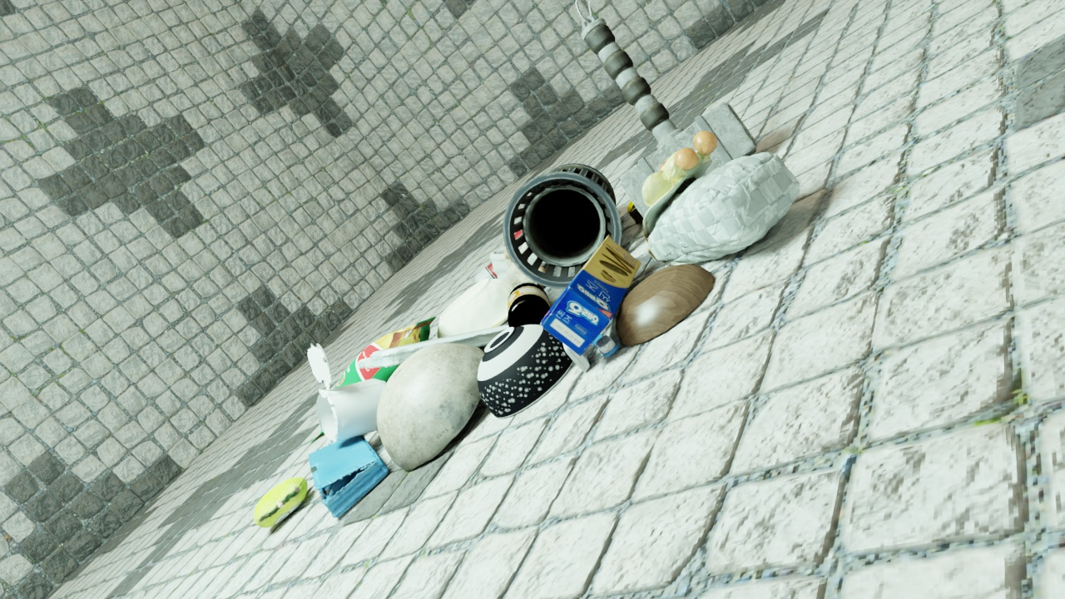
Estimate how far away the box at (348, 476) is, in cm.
105.1
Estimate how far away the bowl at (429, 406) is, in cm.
94.7
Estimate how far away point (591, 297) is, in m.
0.818
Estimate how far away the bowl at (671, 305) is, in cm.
78.5
